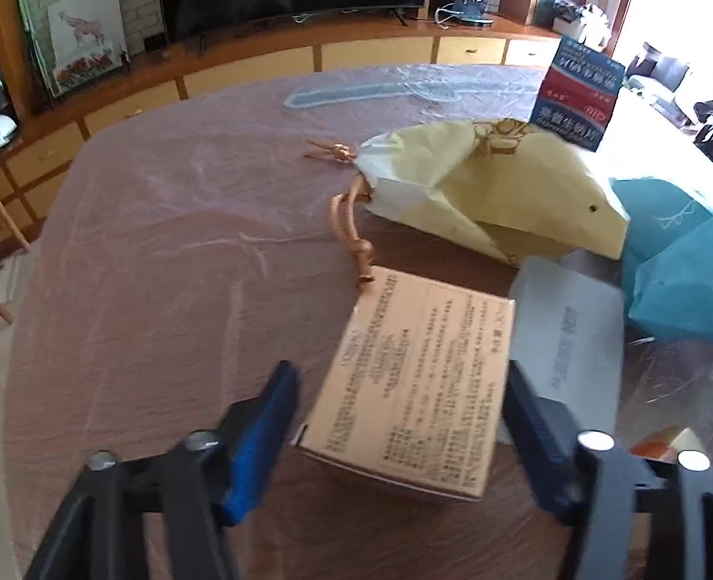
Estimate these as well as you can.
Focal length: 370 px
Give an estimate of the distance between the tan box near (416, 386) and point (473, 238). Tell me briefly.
Roughly 80 millimeters.
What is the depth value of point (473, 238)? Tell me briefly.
147 millimeters, roughly.
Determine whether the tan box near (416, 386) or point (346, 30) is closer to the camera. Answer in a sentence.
The nearer one is the tan box near (416, 386).
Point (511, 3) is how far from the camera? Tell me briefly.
About 1646 millimeters.
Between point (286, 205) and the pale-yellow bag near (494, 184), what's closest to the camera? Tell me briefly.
The pale-yellow bag near (494, 184), it seems.
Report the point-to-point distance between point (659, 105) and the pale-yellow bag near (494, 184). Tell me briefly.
roughly 2973 millimeters
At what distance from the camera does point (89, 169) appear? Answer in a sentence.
The depth is 233 millimeters.
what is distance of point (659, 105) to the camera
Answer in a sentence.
The depth is 1743 millimeters.
